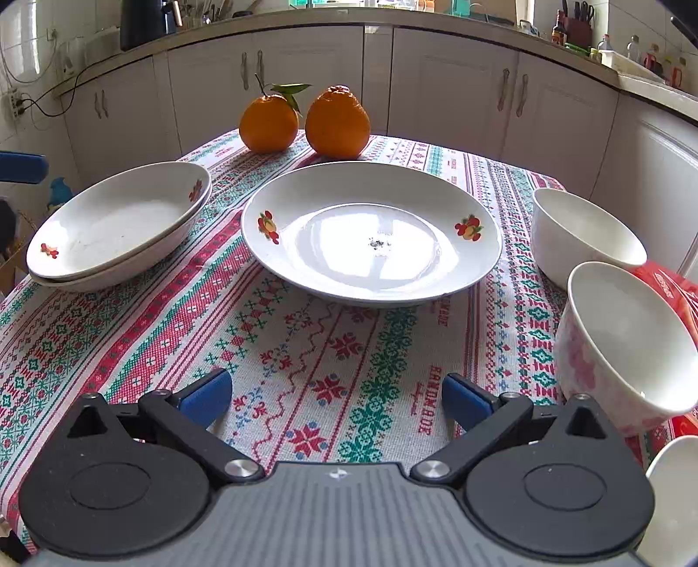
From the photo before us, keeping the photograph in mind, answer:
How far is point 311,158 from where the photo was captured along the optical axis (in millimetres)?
384

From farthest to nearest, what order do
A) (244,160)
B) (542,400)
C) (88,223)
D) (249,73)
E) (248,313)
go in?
(249,73) → (244,160) → (88,223) → (248,313) → (542,400)

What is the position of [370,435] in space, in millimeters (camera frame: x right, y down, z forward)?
(15, 62, 139)

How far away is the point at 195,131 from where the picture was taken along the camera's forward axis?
3.537 ft

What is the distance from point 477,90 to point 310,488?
42.39 inches

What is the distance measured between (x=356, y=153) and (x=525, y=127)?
2.627 feet

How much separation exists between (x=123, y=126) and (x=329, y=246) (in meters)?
1.51

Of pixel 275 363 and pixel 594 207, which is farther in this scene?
pixel 594 207

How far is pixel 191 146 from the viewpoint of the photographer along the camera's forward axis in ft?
3.72

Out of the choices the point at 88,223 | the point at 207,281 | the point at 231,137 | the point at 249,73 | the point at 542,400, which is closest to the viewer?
the point at 542,400

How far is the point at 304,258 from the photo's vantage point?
0.753ft

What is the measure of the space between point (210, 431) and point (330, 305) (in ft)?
0.34

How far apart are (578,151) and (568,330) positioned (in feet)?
3.51

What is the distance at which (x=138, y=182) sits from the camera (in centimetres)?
28.3

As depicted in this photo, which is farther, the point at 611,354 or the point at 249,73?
the point at 249,73

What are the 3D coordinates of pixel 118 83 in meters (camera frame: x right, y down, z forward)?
(-0.969, -0.955, 0.940)

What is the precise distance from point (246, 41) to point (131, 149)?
78.2 cm

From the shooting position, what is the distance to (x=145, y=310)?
7.50 inches

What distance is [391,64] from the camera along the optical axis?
0.79 m

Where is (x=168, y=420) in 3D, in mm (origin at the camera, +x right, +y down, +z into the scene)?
(-45, 32, 74)

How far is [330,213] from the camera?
274mm

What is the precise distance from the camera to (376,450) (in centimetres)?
13.3
